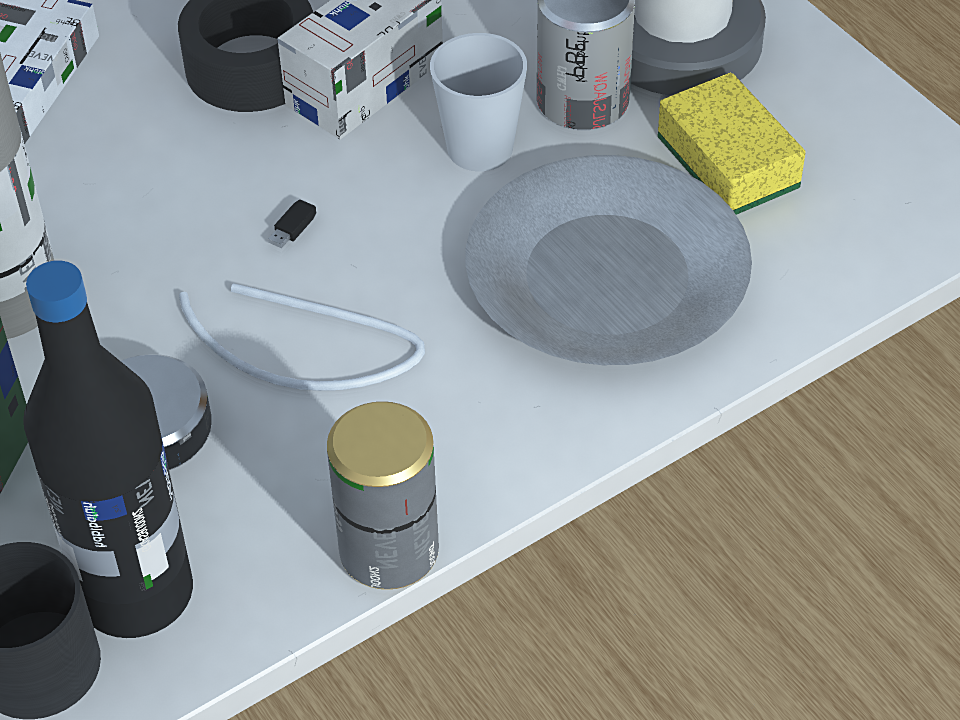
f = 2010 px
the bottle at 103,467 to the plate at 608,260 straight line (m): 0.48
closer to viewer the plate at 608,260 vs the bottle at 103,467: bottle
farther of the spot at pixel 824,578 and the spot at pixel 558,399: spot at pixel 824,578
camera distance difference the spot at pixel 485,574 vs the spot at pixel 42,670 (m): 1.22
